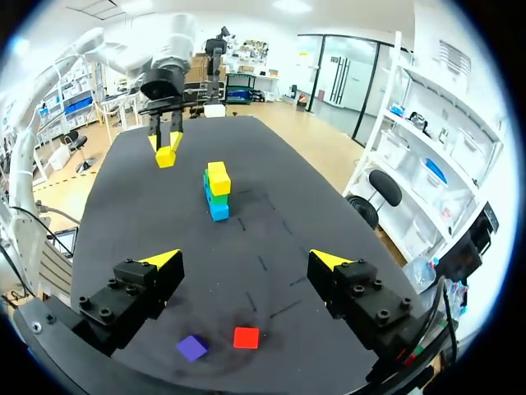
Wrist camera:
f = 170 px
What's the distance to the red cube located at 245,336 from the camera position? Roughly 6.4 inches
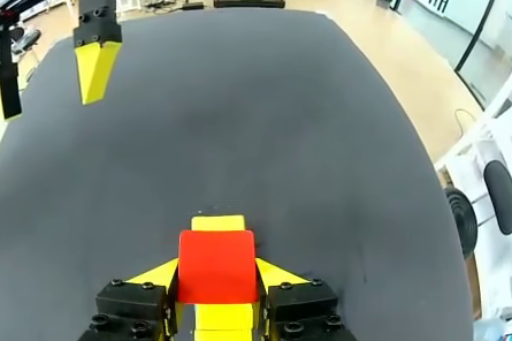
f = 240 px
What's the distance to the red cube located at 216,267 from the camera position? Roughly 3.5 inches
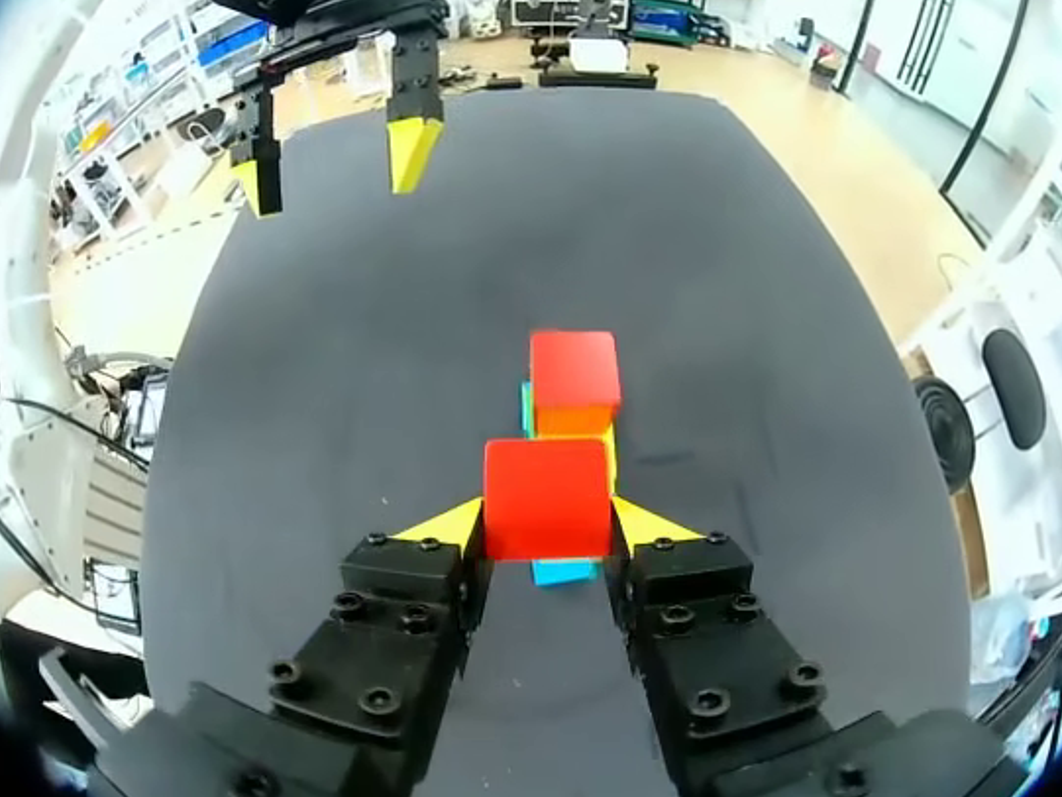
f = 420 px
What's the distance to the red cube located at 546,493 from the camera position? Roughly 3.7 inches
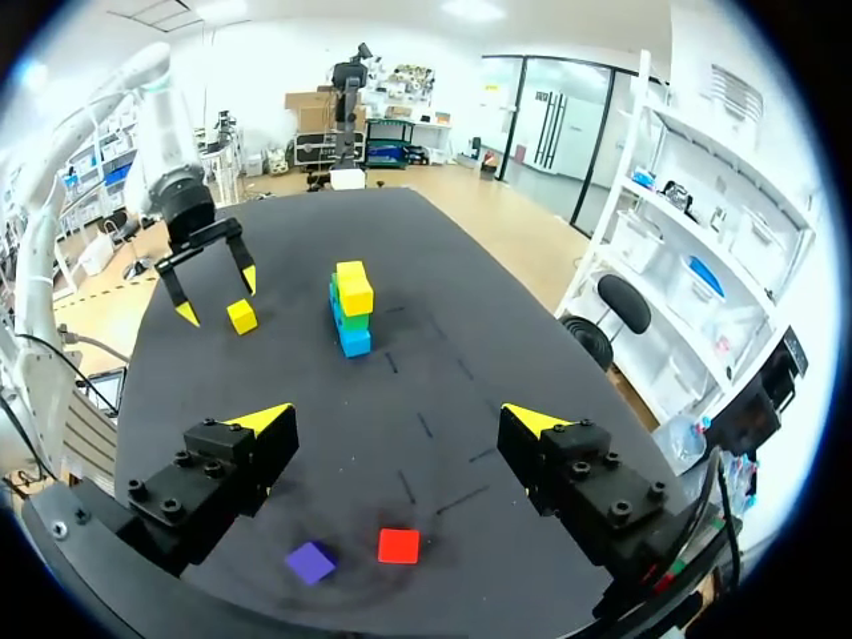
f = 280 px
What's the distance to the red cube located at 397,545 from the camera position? Roughly 6.4 inches
